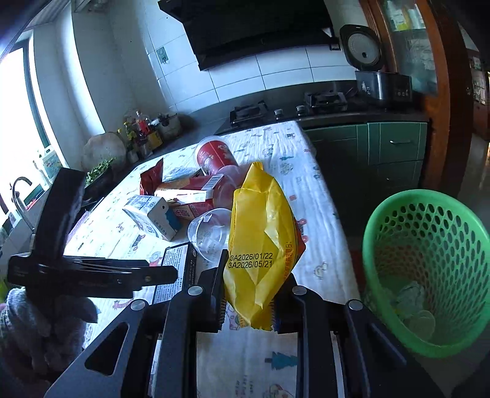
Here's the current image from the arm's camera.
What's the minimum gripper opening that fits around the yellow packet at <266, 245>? 3.9 cm
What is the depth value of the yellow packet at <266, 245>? 9.0 cm
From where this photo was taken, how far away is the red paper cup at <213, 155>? 35.0 cm
